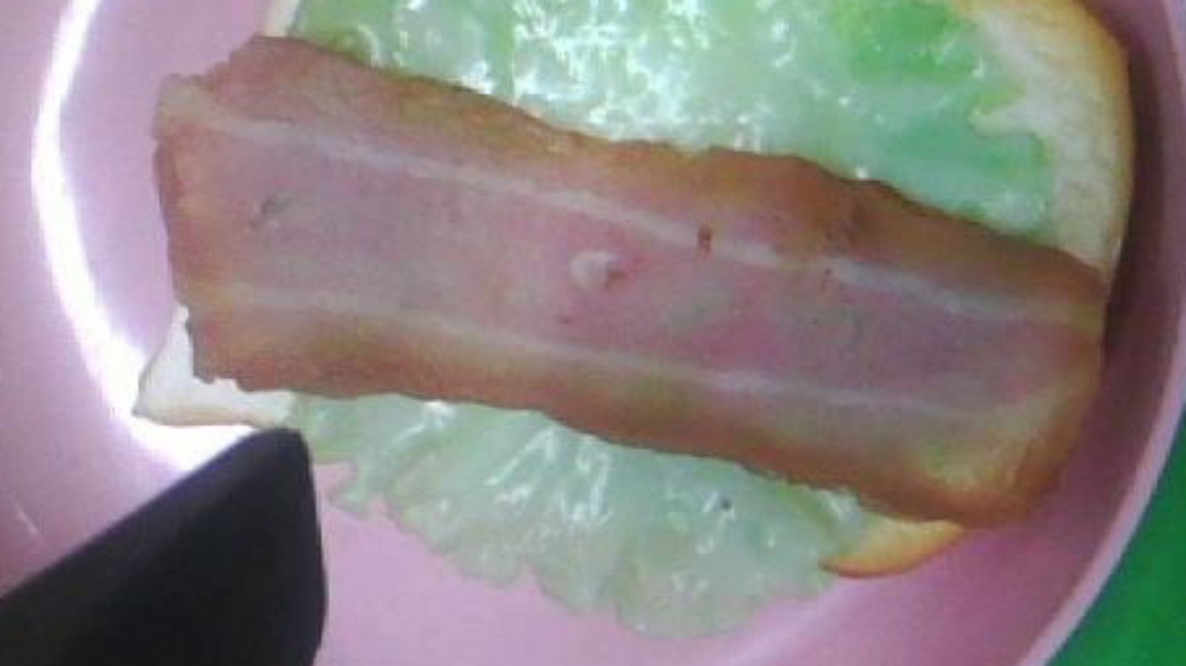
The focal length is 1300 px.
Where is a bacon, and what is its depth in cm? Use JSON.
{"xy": [385, 233], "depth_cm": 18.1}
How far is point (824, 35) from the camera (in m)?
0.188
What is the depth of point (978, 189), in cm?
19.0
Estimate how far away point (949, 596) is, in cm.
20.4
